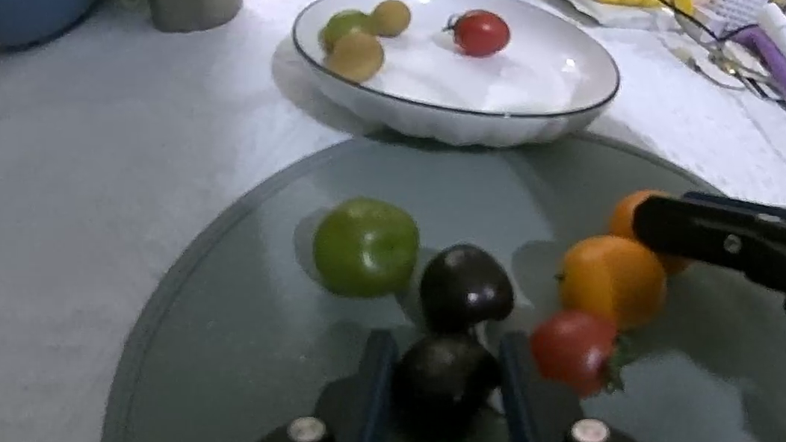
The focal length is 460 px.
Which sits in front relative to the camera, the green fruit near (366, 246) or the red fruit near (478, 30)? The green fruit.
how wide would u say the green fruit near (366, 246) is 31 mm.
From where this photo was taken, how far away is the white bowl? 244 mm.
